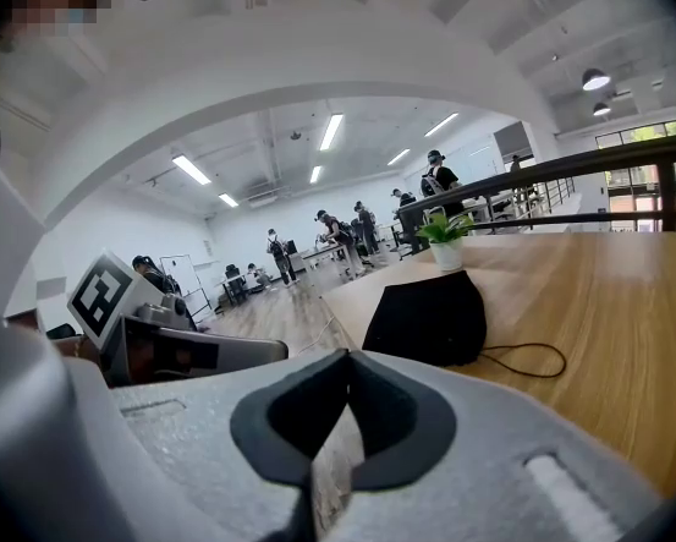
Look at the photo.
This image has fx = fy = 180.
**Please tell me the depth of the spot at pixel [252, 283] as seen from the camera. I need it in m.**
5.530 m, roughly.

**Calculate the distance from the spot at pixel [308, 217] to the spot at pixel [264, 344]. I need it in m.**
Close to 5.682 m.

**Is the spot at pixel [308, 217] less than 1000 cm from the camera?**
yes

